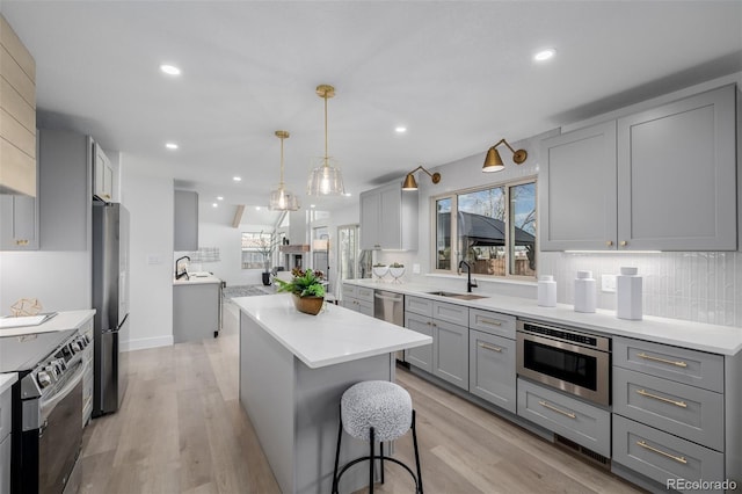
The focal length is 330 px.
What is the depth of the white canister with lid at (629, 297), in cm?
223.6
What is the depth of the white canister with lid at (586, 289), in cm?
248.2
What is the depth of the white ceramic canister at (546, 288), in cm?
273.4
